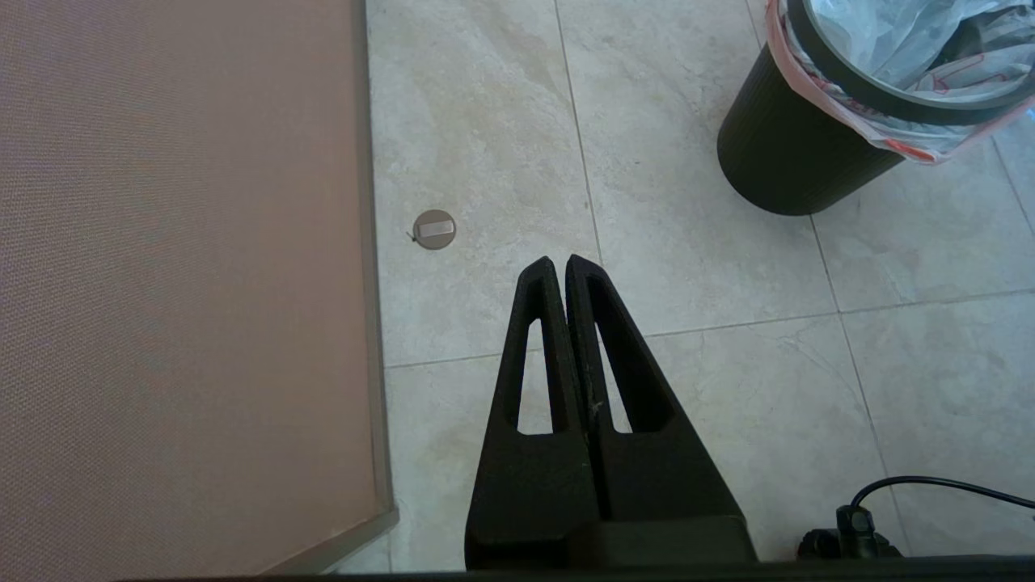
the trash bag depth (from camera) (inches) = 21.5
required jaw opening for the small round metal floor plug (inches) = 2.3
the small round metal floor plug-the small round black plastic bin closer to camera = small round black plastic bin
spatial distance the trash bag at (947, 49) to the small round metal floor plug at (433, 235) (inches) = 24.5
